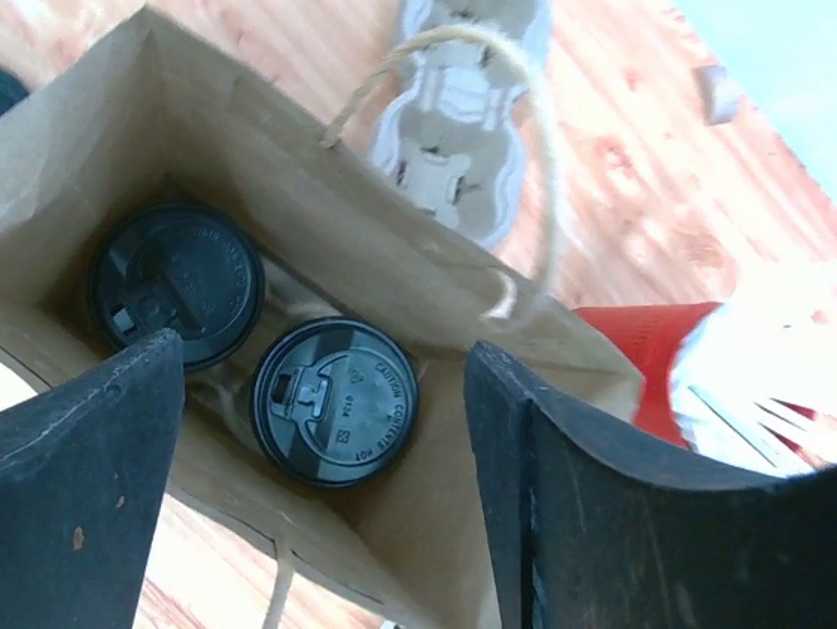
Q: how much left or right till im lined up with the bag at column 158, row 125
(Unit: cm) Answer in a sentence.
A: Lining my fingers up with the bag takes a sideways move of 7.3 cm left.
Q: How far in the gripper's pointing direction does the bag lie beyond the fingertips? (Unit: cm) Answer in a sentence.
A: Projected onto the approach axis, the distance from the fingertips to the bag comes to 13.2 cm.
Q: How far ahead of the fingertips is the black plastic lid at column 334, row 394, measured along the gripper's pointing direction? (Unit: cm) Answer in a sentence.
A: The along-axis distance from the fingertips to the black plastic lid at column 334, row 394 works out to 7.8 cm.
